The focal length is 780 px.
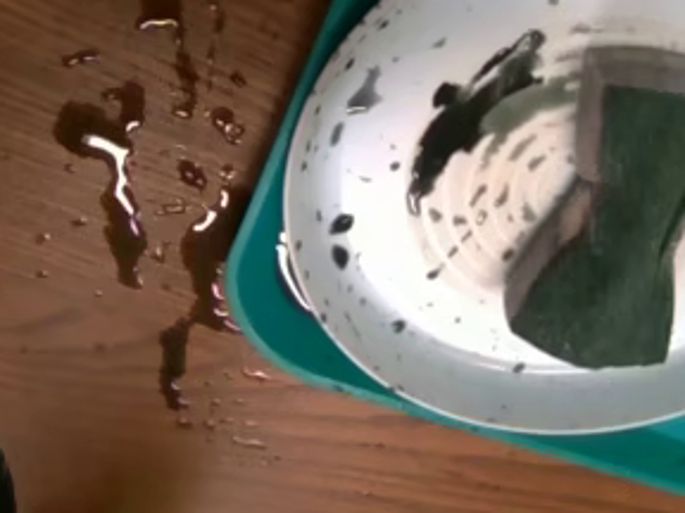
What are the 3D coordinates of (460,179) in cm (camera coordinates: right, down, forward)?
(3.7, -2.4, 24.0)

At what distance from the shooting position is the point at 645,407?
27.6cm

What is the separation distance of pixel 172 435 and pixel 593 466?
6.70 inches

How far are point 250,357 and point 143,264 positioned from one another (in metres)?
0.055

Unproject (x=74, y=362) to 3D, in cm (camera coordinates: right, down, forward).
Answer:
(-10.1, 4.0, 30.2)

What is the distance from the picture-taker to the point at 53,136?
24.3 cm

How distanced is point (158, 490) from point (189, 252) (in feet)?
0.440

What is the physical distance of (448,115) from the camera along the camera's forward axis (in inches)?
8.94

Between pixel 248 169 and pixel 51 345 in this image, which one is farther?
pixel 51 345

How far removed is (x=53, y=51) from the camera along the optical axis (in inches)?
8.88

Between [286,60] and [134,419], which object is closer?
[286,60]

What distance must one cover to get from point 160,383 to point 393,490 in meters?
0.113

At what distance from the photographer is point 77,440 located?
1.081ft

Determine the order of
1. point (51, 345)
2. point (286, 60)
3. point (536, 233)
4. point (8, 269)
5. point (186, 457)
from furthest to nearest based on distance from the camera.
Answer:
point (186, 457), point (51, 345), point (8, 269), point (536, 233), point (286, 60)

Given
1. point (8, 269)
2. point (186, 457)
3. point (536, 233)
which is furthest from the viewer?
point (186, 457)

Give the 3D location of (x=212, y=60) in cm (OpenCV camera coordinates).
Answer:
(-3.7, -5.7, 22.5)

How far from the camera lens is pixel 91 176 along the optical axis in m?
0.251

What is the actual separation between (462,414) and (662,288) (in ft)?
0.283

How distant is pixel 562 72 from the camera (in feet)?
0.712

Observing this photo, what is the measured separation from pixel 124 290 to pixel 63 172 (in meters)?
0.050

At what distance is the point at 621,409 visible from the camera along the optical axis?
0.278 metres

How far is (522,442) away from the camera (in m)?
0.293
